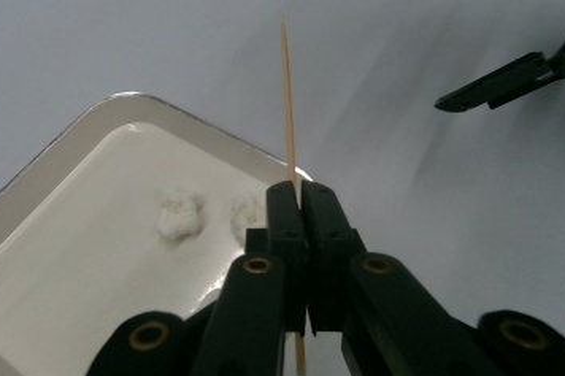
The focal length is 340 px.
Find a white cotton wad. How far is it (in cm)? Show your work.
Location: (178, 224)
Edges: (161, 214), (199, 216)
Size in pixels = √((199 − 161)² + (216 − 214)²) = 38 px
Physical size ≈ 2.0 cm
Distance = focal length × physical size / size in pixels = 340 × 2.0 / 38 = 17.9 cm
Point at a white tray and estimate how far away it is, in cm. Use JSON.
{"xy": [59, 264], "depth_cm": 16.8}
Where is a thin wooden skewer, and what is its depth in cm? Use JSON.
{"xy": [288, 130], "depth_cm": 19.9}
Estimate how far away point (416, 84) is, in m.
0.22
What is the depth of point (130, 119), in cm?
20.3
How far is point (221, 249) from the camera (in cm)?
16.9
